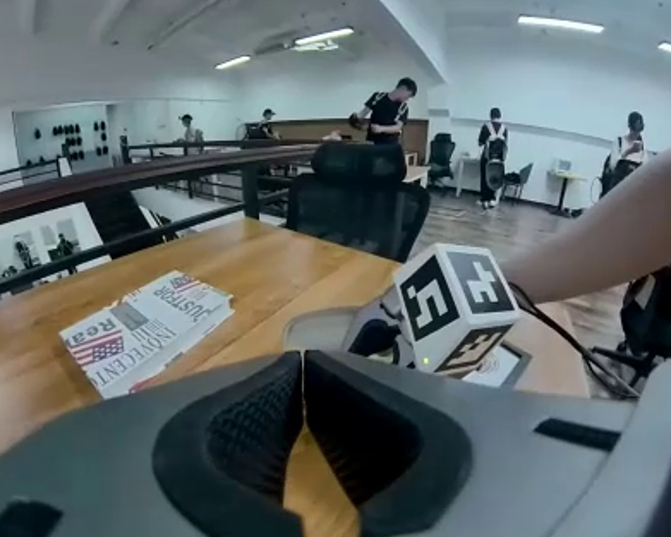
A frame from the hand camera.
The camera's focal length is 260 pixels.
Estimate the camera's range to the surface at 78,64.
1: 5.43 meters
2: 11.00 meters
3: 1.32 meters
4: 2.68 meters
4
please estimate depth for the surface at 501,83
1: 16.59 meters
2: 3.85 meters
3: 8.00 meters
2
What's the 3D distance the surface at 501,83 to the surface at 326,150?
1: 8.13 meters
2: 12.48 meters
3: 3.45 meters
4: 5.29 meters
4
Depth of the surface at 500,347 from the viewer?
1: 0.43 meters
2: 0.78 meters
1
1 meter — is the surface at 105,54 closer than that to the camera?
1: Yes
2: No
2
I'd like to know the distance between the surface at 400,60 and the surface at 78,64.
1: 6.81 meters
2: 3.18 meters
1
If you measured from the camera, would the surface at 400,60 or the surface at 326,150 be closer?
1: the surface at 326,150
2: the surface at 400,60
1
